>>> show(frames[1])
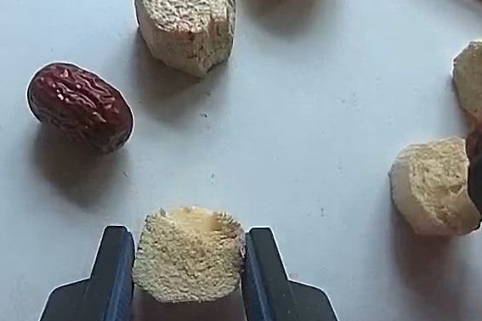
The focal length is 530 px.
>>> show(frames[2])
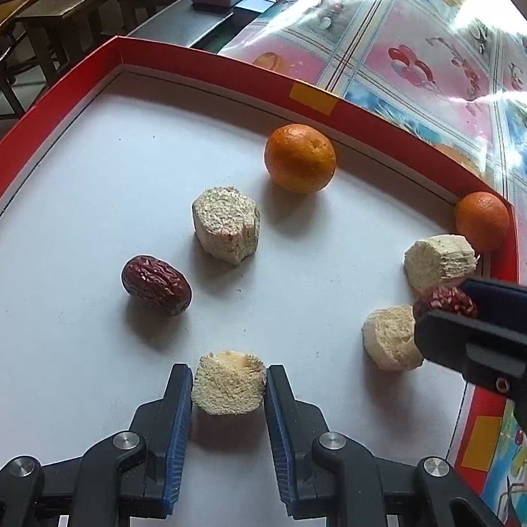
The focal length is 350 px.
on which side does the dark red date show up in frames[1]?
left
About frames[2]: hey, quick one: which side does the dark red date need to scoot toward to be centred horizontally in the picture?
right
